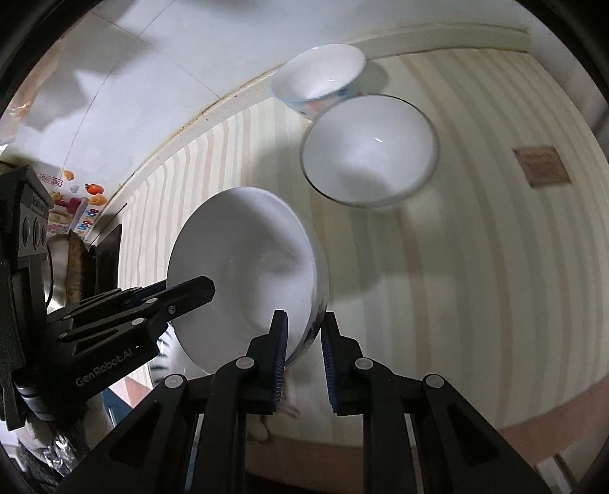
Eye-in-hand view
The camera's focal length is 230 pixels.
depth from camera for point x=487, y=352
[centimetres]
roughly 14.4 centimetres
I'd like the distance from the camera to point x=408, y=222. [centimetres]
roughly 19.3 centimetres
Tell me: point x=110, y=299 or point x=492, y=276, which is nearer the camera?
point x=110, y=299
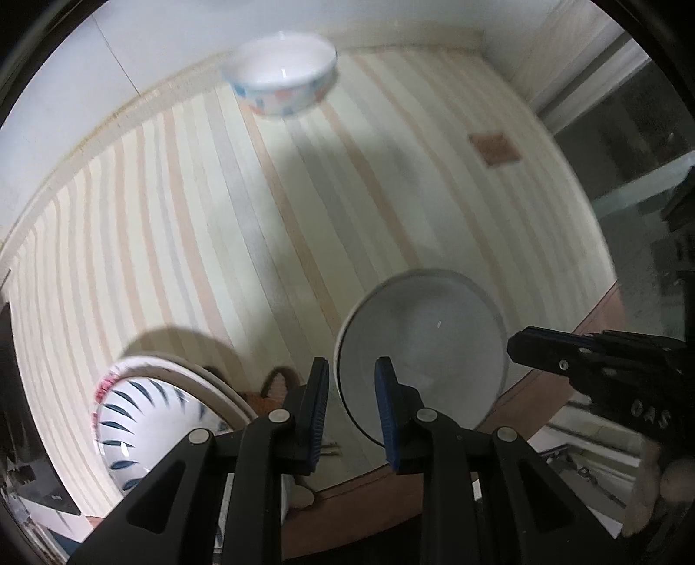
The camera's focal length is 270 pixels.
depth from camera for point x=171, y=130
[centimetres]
roughly 21.5 centimetres
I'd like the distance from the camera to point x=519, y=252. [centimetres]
roughly 23.8 centimetres
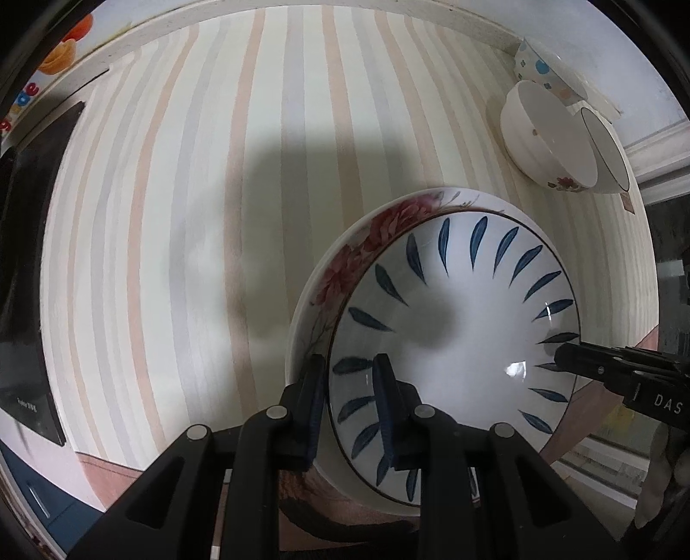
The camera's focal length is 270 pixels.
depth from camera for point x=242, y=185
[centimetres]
roughly 14.6 centimetres
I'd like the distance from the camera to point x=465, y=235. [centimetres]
roughly 12.2 centimetres
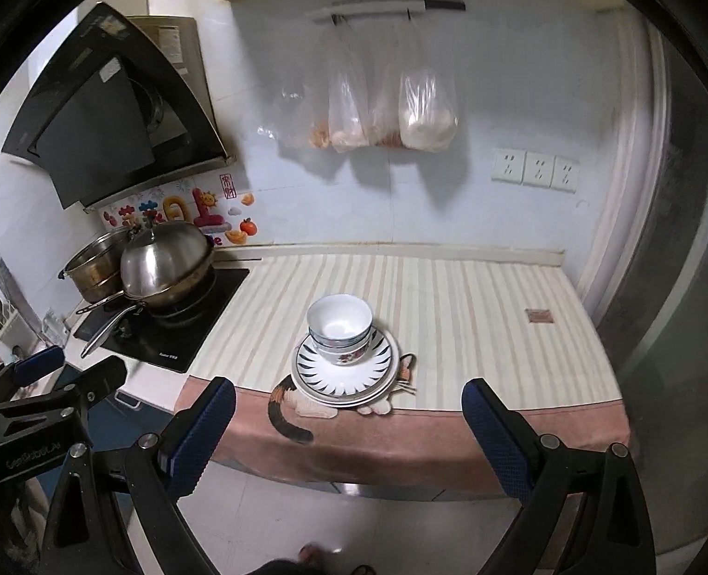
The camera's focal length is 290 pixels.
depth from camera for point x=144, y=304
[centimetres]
roughly 56.7 centimetres
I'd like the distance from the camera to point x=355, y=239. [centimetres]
roughly 81.7 centimetres
